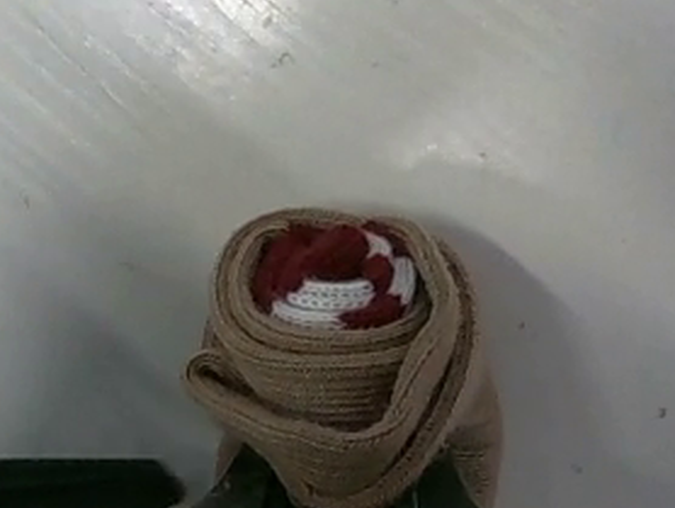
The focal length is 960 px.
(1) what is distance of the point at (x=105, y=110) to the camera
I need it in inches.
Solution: about 6.3 inches
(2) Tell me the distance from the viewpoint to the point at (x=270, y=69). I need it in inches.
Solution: about 5.8 inches
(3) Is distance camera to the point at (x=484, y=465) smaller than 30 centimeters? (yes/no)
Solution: yes
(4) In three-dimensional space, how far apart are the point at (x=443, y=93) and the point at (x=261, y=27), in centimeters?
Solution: about 3.0 centimeters
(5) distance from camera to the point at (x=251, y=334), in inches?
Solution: about 4.7 inches
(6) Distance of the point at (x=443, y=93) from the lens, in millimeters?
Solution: about 140 millimeters
